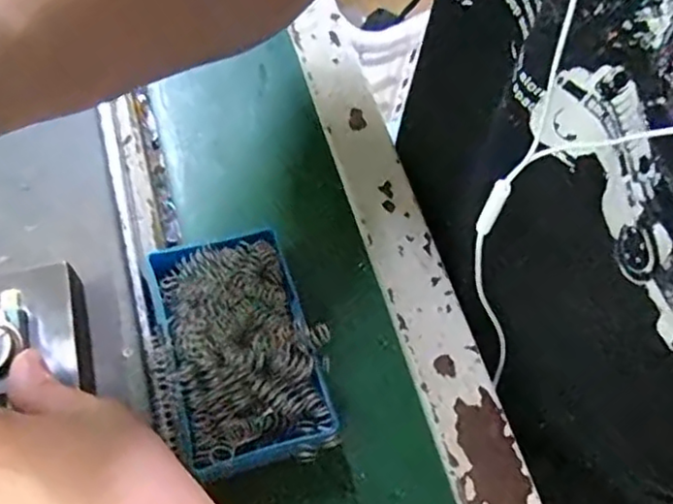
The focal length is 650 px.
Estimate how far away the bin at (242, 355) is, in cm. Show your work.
Endpoints: (222, 240), (265, 465)
Real size ≈ 11.5 cm
Apparent size = √((265 - 222)² + (465 - 240)²) = 229 px
Depth = focal length × real size / apparent size = 650 × 11.5 / 229 = 32.6 cm
